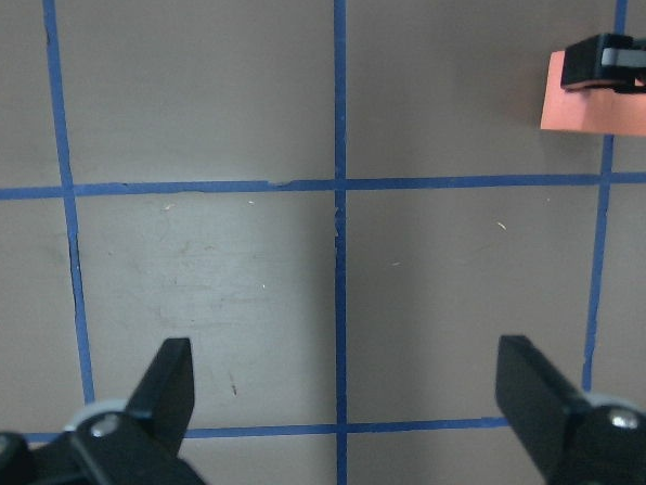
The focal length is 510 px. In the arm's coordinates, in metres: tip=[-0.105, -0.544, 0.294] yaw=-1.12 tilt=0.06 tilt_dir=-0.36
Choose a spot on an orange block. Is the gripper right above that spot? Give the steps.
Orange block: pixel (596, 111)
Where the gripper would land: (313, 212)
Error right in the picture: about 0.207 m
Error up in the picture: about 0.082 m
Picture right, in the arm's axes = (cos(yaw), sin(yaw)) = (cos(-1.12), sin(-1.12)) = (0.436, -0.900)
Picture up, in the arm's axes = (-sin(yaw), cos(yaw)) = (0.900, 0.436)
Move = error right * picture right + error up * picture up = 0.207 * (0.436, -0.900) + 0.082 * (0.900, 0.436) = (0.164, -0.151) m
Goal = tip + move = (-0.105, -0.544) + (0.164, -0.151) = (0.059, -0.695) m
Length of the move = sqrt(0.164^2 + (-0.151)^2) = 0.223 m
Lined up (within 0.02 m)? 0.223 >= 0.02, so no
